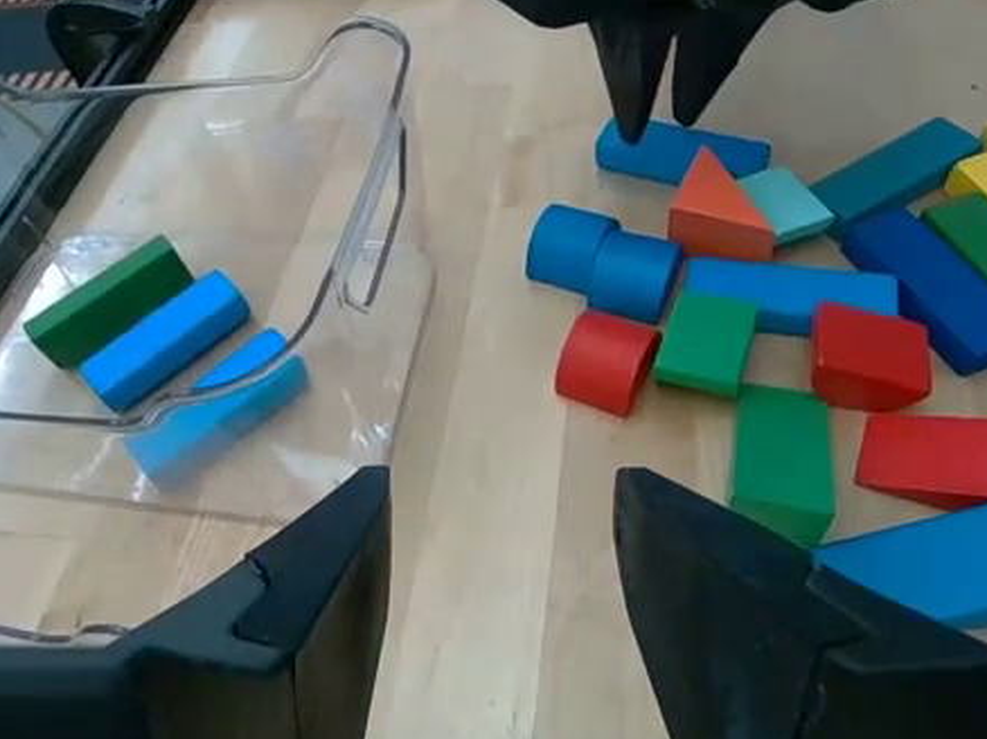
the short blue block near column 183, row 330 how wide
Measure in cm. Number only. 2.8
